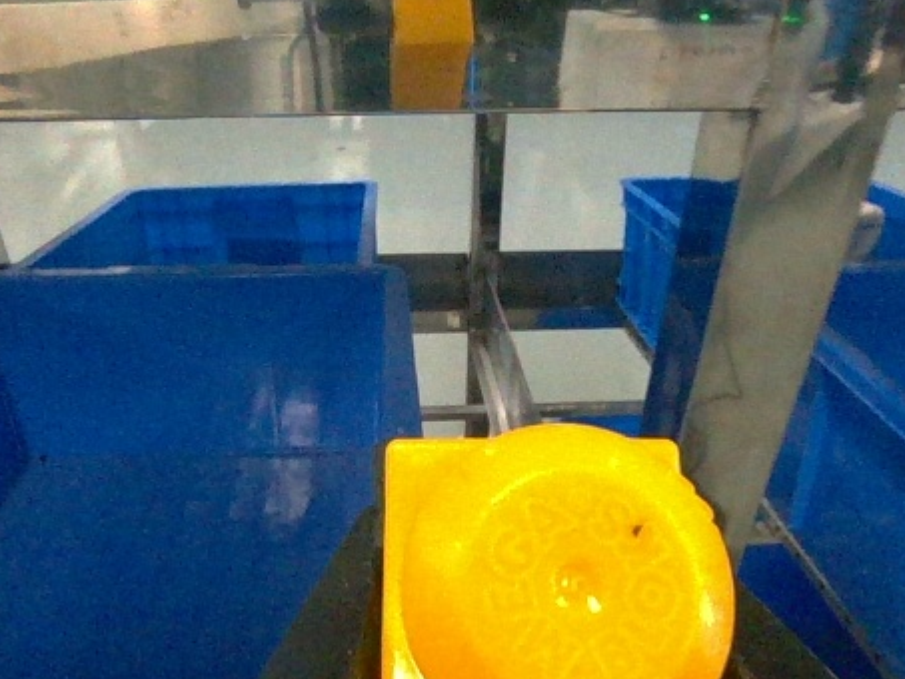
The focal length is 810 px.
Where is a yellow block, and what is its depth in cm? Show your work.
Pixel: (560, 590)
Edge pixels: (384, 623), (732, 623)
Size in the image = 732 − 384 = 348 px
Real size ≈ 2.9 cm
Distance = focal length × real size / size in the image = 810 × 2.9 / 348 = 6.8 cm
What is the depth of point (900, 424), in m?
0.452
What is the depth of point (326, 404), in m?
0.685
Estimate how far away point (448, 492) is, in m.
0.073
